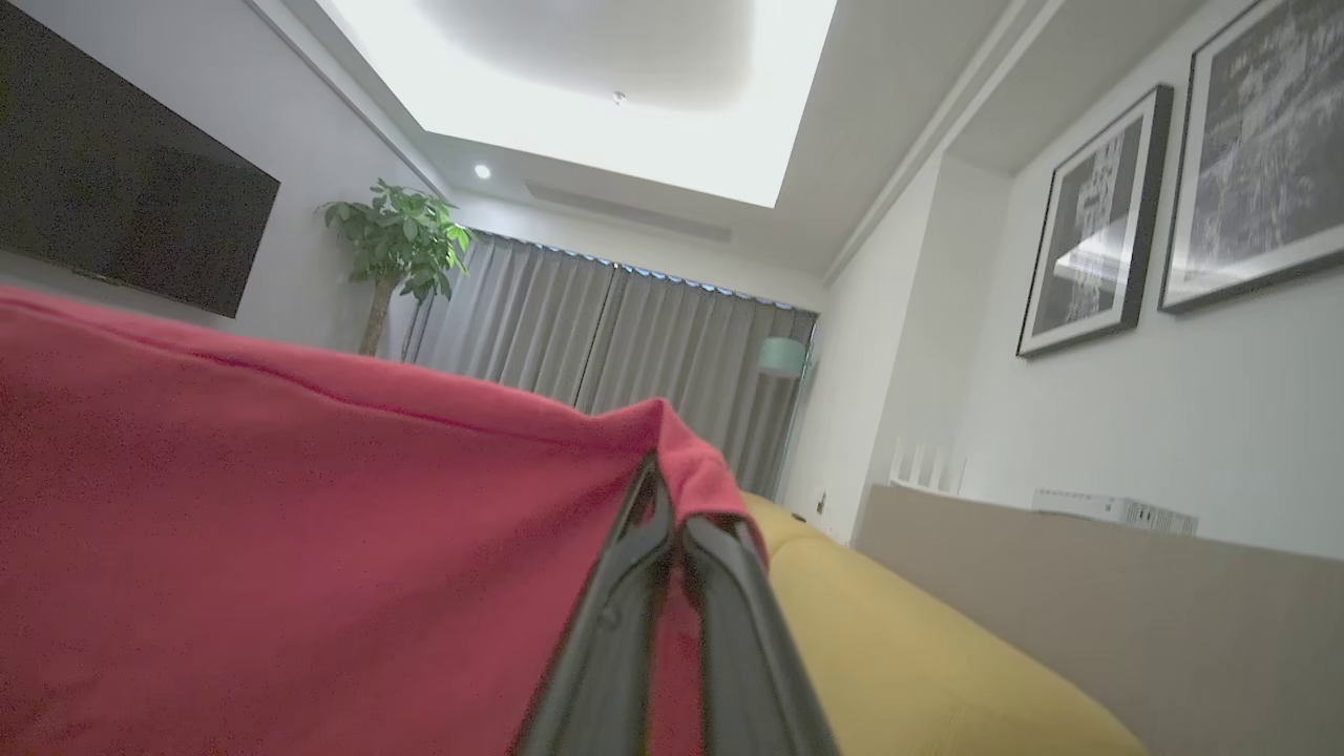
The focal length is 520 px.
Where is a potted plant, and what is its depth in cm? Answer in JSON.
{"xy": [399, 243], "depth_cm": 304.2}
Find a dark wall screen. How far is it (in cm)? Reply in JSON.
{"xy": [117, 209], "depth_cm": 183.8}
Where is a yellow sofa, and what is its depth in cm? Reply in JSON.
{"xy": [923, 651], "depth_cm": 64.4}
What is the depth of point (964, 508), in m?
1.12
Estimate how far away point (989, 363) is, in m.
1.69
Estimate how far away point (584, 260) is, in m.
3.92
